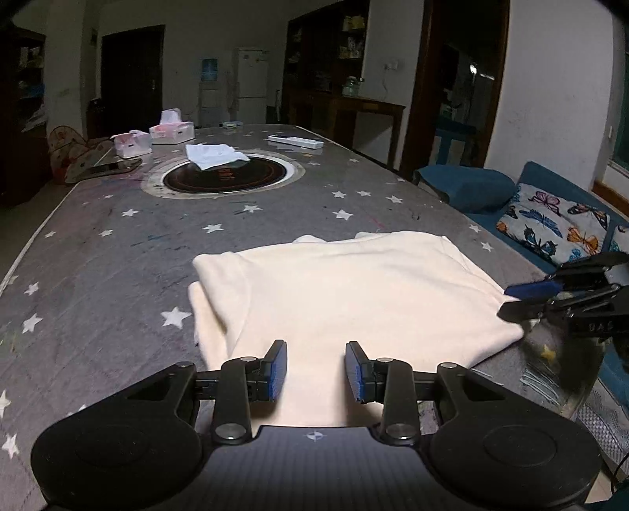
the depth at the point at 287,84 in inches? around 161.6 inches
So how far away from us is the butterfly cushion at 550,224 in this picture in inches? around 42.6 inches
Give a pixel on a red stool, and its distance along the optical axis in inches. no red stool in this image
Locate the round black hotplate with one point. 224,179
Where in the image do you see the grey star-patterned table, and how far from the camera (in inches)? 118,252, 10.8 inches
